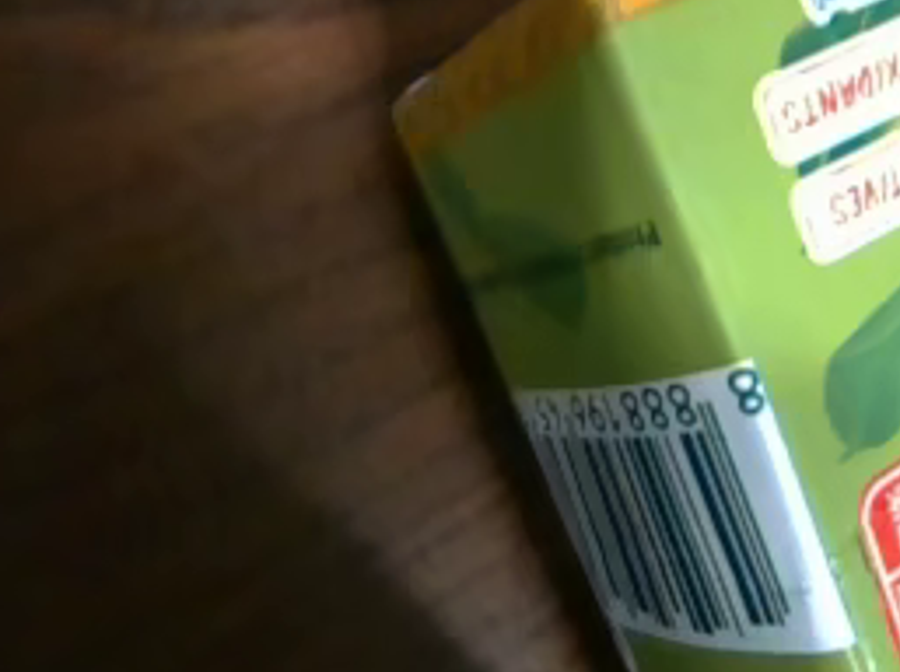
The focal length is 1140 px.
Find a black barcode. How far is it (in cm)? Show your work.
Position in the image: (649, 495)
Endpoints: (630, 435), (714, 635)
Span in pixels = √((714 − 630)² + (635 − 435)²) = 217 px
True span ≈ 1.5 cm
Depth = focal length × true span ÷ span in pixels = 1140 × 1.5 ÷ 217 = 7.9 cm
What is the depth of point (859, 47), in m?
0.07
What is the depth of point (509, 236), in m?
0.08
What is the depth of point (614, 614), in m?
0.09
